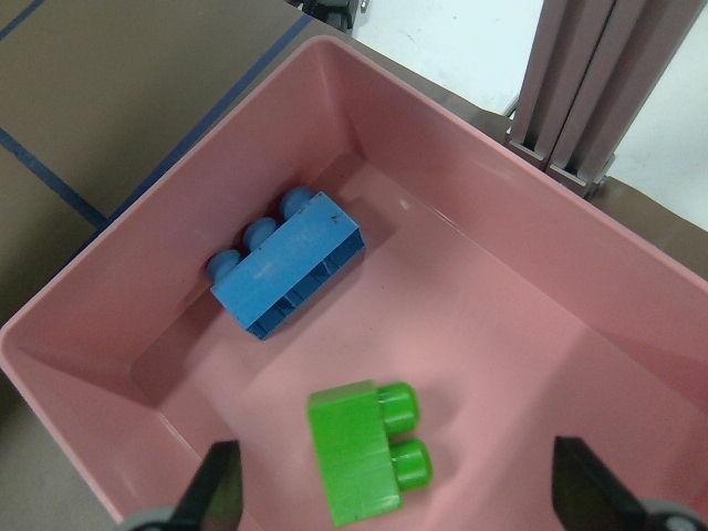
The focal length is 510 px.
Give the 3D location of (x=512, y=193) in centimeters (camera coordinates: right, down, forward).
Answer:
(8.0, -3.7, 26.3)

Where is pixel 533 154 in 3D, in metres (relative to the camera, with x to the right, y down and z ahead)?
(0.113, -0.071, 0.327)

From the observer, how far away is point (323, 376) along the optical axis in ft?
1.07

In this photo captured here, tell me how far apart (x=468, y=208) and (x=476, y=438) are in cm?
13.7

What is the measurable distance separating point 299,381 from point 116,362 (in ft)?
0.39

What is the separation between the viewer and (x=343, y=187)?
0.37 metres

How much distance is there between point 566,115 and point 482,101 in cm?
19.5

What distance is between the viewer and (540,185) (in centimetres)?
24.0

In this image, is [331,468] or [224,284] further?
[224,284]

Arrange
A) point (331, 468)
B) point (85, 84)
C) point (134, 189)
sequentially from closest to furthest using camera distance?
1. point (331, 468)
2. point (134, 189)
3. point (85, 84)

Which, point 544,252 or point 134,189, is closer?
point 544,252

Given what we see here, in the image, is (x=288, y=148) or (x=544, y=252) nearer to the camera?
(x=544, y=252)

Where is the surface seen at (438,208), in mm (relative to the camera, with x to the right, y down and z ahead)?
(55, -38, 345)

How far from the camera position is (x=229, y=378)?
0.33 m

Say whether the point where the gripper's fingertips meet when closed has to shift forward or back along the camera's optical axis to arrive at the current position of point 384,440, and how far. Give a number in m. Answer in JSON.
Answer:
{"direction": "forward", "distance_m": 0.117}

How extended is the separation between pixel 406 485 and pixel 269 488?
86mm

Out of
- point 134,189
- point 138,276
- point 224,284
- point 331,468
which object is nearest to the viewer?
point 331,468

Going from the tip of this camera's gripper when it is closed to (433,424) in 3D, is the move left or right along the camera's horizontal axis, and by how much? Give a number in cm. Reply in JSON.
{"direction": "right", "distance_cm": 3.4}

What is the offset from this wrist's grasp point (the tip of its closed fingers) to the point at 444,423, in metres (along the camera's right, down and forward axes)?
(0.041, 0.036, 0.147)

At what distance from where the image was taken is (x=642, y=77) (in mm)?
232

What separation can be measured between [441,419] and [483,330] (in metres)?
0.06

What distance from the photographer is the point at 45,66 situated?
45.3 cm

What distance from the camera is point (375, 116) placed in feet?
1.01

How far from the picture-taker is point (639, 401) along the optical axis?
11.63 inches

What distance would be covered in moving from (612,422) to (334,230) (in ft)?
0.65

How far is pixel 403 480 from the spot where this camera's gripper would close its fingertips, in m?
0.13

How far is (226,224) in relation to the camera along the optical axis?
0.33m
